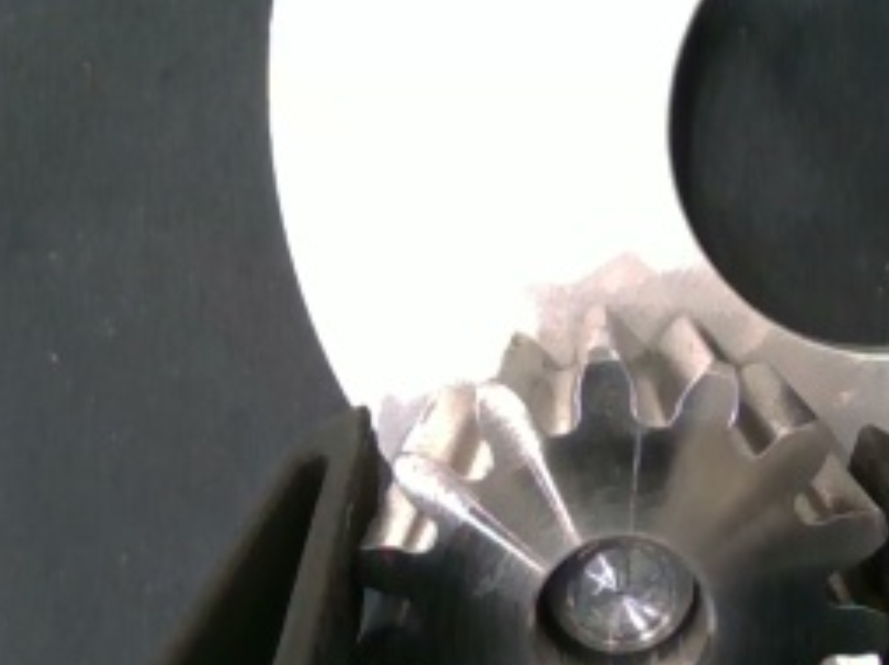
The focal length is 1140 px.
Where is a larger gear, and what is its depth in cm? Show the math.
Pixel: (614, 649)
Endpoints: (369, 581), (838, 581)
Apparent size = 838 - 369 = 469 px
Actual size ~ 4.3 cm
Distance from the camera = focal length * actual size / apparent size = 1140 * 4.3 / 469 = 10.5 cm
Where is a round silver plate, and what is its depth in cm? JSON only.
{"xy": [442, 155], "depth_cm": 12.6}
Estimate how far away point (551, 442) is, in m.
0.100
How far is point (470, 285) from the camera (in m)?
0.129
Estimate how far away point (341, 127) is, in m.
0.126
